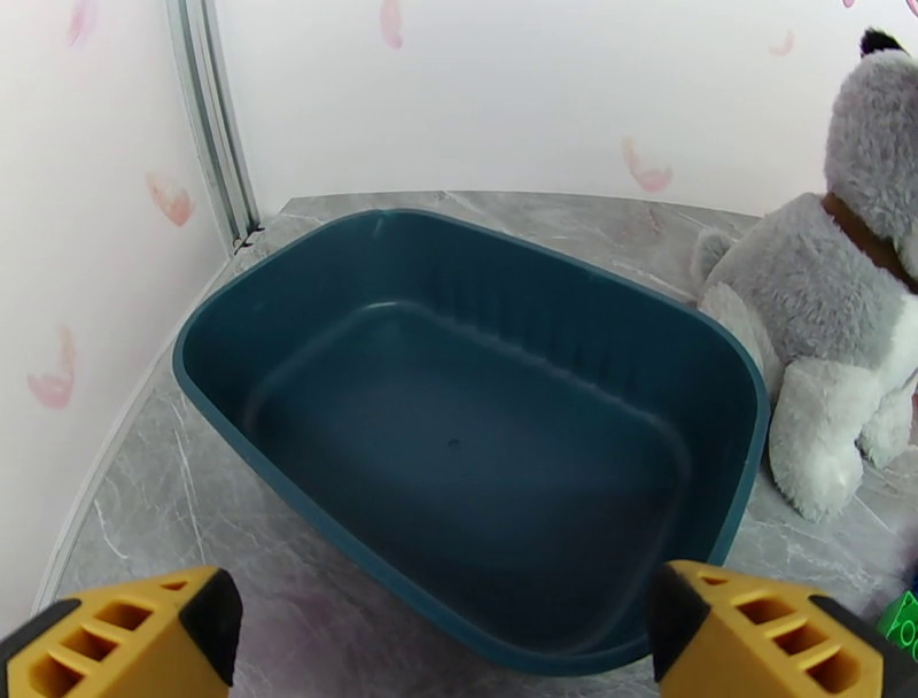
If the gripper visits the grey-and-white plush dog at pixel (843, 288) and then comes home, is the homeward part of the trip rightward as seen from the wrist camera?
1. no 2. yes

1. no

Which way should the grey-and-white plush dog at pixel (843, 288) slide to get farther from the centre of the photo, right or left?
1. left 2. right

2. right

